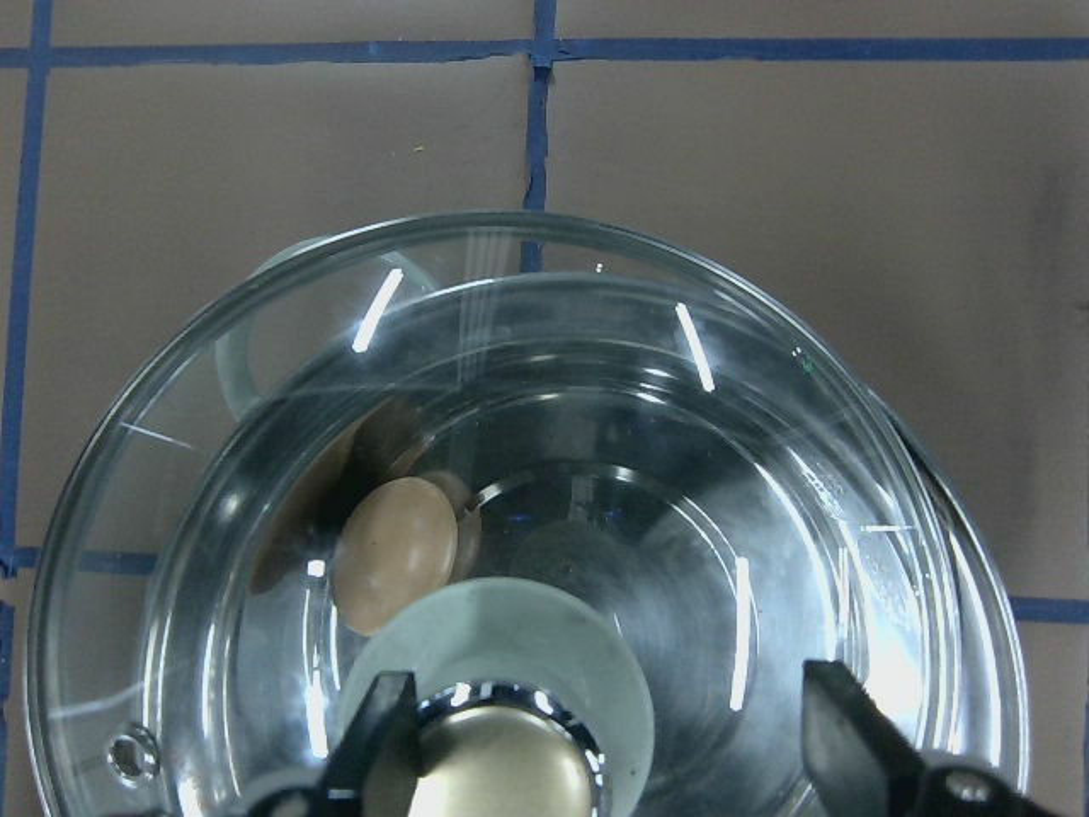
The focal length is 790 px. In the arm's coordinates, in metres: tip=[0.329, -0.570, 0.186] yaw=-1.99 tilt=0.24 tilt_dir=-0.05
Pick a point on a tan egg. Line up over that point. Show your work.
Tan egg: pixel (399, 540)
Spot straight below the gripper: (607, 677)
Error right in the image: about -0.074 m
Error up in the image: about 0.026 m
Image right, in the arm's axes = (cos(yaw), sin(yaw)) = (cos(-1.99), sin(-1.99)) = (-0.407, -0.913)
Image up, in the arm's axes = (-sin(yaw), cos(yaw)) = (0.913, -0.407)
Move = error right * image right + error up * image up = -0.074 * (-0.407, -0.913) + 0.026 * (0.913, -0.407) = (0.054, 0.057) m
Target = tip + move = (0.329, -0.570) + (0.054, 0.057) = (0.383, -0.513) m
Distance to move = sqrt(0.054^2 + 0.057^2) = 0.079 m
Lined up before moving (within 0.02 m)? 0.079 >= 0.02, so no
